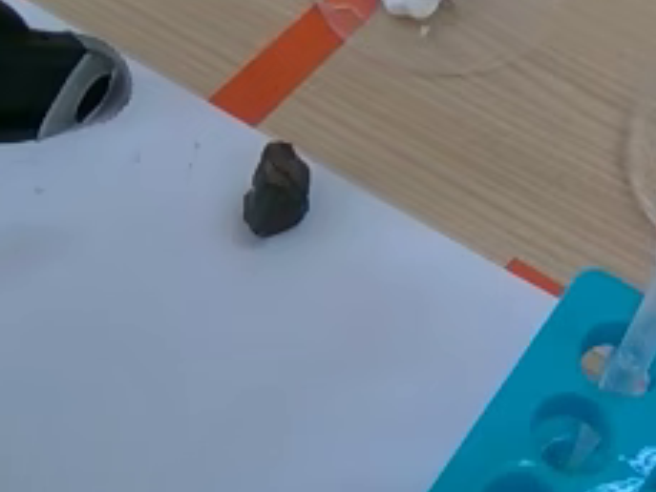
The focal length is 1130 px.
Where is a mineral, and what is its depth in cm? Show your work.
Pixel: (279, 193)
Edge pixels: (262, 239), (295, 153)
Size in pixels = √((295 − 262)² + (239 − 153)²) = 92 px
True size ≈ 2.8 cm
Depth = focal length × true size ÷ size in pixels = 1130 × 2.8 ÷ 92 = 34.4 cm
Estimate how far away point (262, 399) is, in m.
0.315
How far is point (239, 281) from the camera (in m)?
0.337
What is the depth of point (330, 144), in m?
0.374
